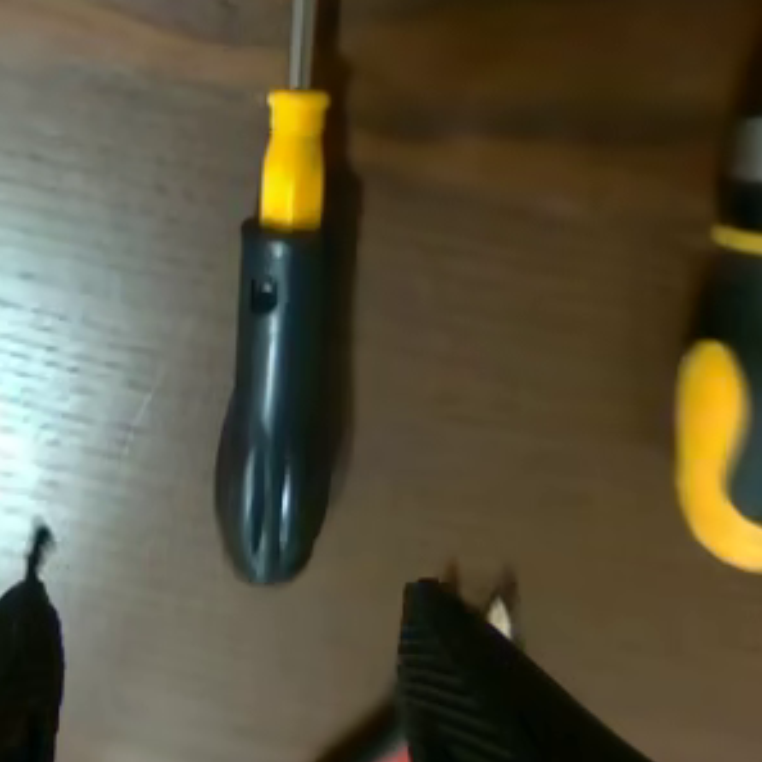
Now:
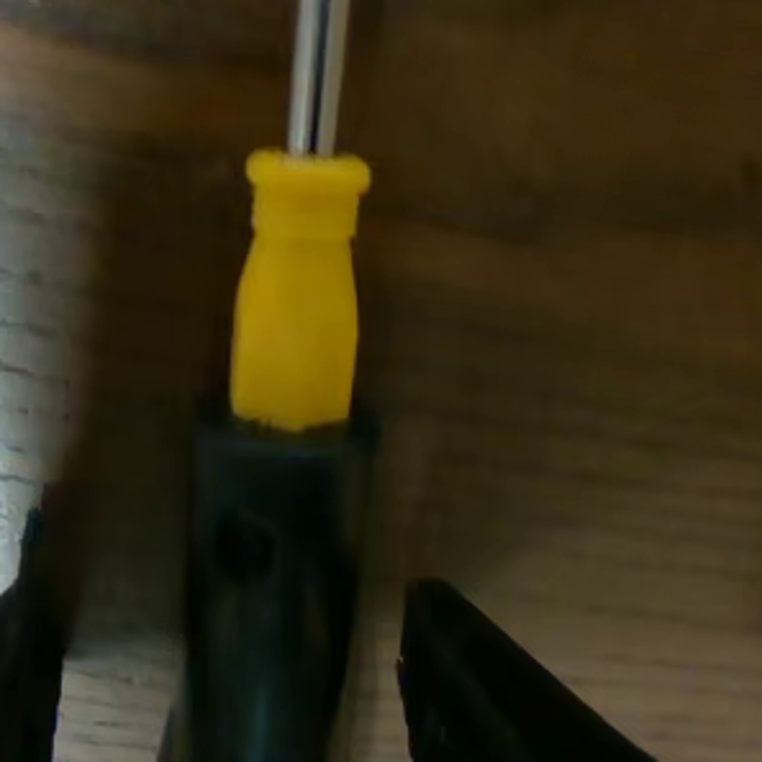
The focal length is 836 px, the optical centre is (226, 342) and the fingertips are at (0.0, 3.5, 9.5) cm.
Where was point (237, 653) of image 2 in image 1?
[259, 351]
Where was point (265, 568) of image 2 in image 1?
[274, 302]
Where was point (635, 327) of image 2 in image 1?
[495, 192]
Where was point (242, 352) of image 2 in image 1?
[265, 194]
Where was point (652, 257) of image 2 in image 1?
[502, 152]
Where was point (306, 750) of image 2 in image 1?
[304, 415]
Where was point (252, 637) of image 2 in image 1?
[267, 341]
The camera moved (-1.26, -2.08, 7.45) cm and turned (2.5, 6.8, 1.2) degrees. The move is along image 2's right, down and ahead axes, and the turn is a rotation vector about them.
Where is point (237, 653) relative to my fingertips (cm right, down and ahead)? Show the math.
Same point in image 1: (259, 351)
Lens distortion: small
Without the rotation = (259, 351) rotated by (-2.5, -6.8, -1.2) degrees = (160, 388)
Shift in y = 388 - 653 = -265 px
Pixels from centre = 388 - 342 = 46 px
Depth = (focal length × move down - pixels from centre × move ahead) / shift = (836 × (-2.08) - 46 × 7.45) / (-265) = (-1738.88 - 342.7) / (-265) = -2081.58 / (-265) = 7.9 cm
Right of the camera = (x - centre x) × depth / focal length = (237 - 226) × 7.9 / 836 = 0.1 cm
Down from the camera = (y - centre y) × depth / focal length = (653 - 342) × 7.9 / 836 = 2.9 cm
Offset = (right, down, depth) - fingertips = (0.1, 2.9, 7.9) - (0.0, 3.5, 9.5) = (0.1, -0.6, -1.6) cm
Would the fingertips close on that exact spot? maybe
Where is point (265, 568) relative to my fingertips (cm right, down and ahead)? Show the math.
Same point in image 1: (274, 302)
Lens distortion: small
Without the rotation = (274, 302) rotated by (-2.5, -6.8, -1.2) degrees = (174, 339)
Shift in y = 339 - 568 = -229 px
Pixels from centre = 339 - 342 = -3 px
Depth = (focal length × move down - pixels from centre × move ahead) / shift = (836 × (-2.08) - (-3) × 7.45) / (-229) = (-1738.88 - (-22.35)) / (-229) = -1716.53 / (-229) = 7.5 cm
Right of the camera = (x - centre x) × depth / focal length = (265 - 226) × 7.5 / 836 = 0.3 cm
Down from the camera = (y - centre y) × depth / focal length = (568 - 342) × 7.5 / 836 = 2.0 cm
Offset = (right, down, depth) - fingertips = (0.3, 2.0, 7.5) - (0.0, 3.5, 9.5) = (0.3, -1.5, -2.0) cm
Would the fingertips close on that exact spot? no
